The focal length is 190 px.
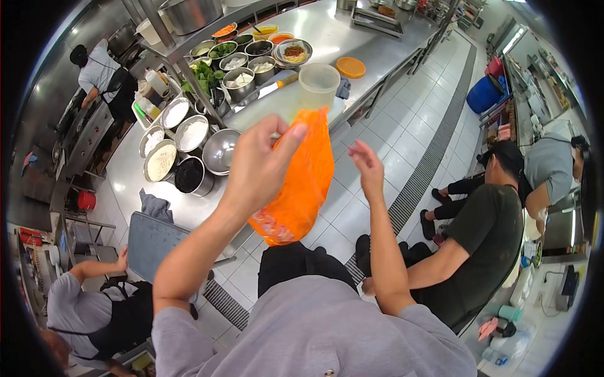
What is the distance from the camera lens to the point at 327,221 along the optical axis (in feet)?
4.91

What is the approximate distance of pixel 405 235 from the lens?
1.45 meters

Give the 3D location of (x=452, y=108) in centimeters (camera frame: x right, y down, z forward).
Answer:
(199.4, -117.5, 175.9)

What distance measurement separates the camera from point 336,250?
147.6 centimetres

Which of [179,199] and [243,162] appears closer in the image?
[243,162]

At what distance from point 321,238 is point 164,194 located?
3.832 feet

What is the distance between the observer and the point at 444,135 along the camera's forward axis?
1.70m

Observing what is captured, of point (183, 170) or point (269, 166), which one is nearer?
point (269, 166)

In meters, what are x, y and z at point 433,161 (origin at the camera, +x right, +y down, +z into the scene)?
(1.372, -0.370, 1.634)

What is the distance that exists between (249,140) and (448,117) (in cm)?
264.0

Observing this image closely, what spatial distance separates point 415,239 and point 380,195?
1.35 meters

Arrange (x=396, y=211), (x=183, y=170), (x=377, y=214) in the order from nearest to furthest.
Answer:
(x=377, y=214), (x=183, y=170), (x=396, y=211)

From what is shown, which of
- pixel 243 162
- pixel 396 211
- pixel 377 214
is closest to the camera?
pixel 243 162

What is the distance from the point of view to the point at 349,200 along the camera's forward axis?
1558mm

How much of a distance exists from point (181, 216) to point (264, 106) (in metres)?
0.57

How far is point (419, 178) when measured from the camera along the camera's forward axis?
160.1 centimetres

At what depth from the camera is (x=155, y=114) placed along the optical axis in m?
0.64

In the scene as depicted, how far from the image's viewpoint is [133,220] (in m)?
0.52

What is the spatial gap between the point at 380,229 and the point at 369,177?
0.13 m

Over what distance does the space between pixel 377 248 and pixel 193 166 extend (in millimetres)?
613

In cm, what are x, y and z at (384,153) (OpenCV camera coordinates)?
(78.1, -41.0, 166.2)

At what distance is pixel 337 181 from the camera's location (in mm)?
1473
